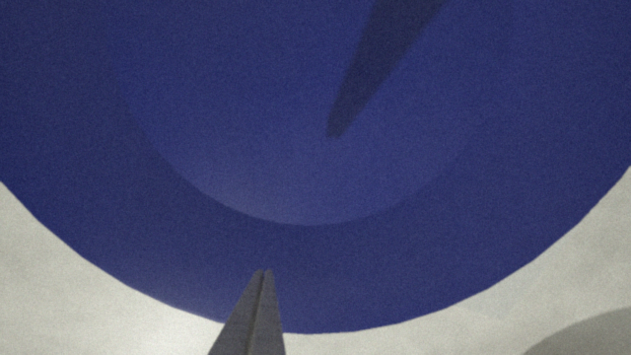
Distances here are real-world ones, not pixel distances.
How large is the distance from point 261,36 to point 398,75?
5.3 centimetres

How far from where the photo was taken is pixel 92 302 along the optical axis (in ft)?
0.538

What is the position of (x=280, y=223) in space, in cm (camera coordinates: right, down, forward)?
(-1.6, 2.1, 13.7)

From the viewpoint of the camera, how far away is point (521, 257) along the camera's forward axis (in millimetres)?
128

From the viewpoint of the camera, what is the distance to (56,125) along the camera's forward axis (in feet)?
0.369

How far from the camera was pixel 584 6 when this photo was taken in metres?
0.098

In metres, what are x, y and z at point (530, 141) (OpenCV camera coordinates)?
(0.085, -0.014, 0.116)

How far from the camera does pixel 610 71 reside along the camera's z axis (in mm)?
103

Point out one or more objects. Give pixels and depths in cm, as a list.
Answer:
- plate (314, 143): 12.2 cm

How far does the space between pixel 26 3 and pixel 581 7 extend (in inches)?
7.28

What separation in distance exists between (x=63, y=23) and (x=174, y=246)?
0.093 m

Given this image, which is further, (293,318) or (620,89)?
(293,318)

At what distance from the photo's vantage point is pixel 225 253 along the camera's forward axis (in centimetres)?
13.6

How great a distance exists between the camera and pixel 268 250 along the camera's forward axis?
0.453ft

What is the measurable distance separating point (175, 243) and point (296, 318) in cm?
6.7

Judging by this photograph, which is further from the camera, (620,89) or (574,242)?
(574,242)

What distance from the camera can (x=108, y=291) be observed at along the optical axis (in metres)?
0.161

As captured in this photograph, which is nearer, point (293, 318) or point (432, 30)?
point (432, 30)
